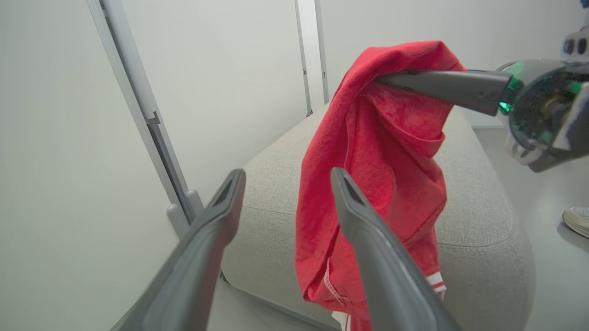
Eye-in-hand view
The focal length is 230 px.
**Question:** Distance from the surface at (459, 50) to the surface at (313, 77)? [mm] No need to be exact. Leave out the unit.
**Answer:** 745

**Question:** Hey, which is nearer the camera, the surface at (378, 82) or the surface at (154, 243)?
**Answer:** surface at (378, 82)

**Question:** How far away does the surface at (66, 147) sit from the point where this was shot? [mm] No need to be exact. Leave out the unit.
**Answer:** 429

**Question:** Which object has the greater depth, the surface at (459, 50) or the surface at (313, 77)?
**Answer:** surface at (313, 77)

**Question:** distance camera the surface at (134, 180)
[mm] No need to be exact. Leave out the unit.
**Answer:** 555

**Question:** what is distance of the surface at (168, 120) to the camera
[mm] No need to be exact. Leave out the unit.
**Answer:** 635

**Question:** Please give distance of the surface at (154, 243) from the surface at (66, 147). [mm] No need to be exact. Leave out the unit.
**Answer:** 322

